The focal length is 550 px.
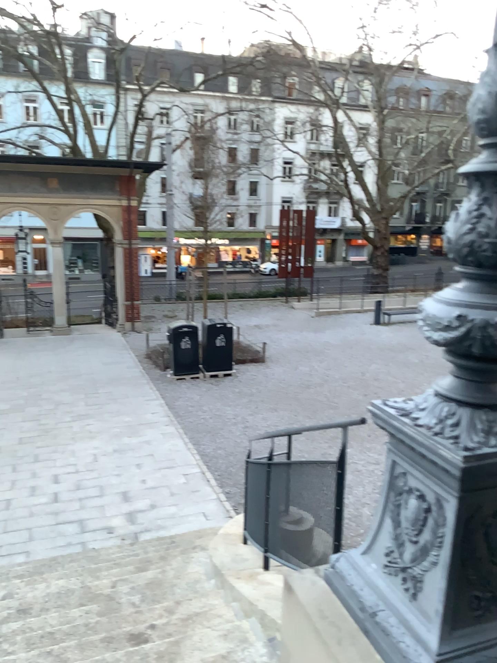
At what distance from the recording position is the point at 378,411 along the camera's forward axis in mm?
1904

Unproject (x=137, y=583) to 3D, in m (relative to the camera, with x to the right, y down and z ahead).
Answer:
(-0.82, 1.92, 4.06)

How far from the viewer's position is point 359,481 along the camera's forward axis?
3.43 m

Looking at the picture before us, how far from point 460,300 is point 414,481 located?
0.61m

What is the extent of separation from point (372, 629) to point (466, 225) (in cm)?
133

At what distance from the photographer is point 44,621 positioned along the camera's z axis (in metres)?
3.34

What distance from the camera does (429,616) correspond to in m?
1.64

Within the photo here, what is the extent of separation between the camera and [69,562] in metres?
4.95

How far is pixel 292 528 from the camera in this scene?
10.5 ft

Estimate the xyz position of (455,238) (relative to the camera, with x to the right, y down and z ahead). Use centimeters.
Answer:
(61, -25, 159)

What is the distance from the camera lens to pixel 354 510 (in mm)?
2898

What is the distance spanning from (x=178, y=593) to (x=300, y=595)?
1.89 metres

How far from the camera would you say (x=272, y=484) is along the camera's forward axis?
361cm

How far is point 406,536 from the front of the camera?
1.82 meters

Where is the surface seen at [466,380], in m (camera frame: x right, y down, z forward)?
(0.68, 0.17, 1.69)
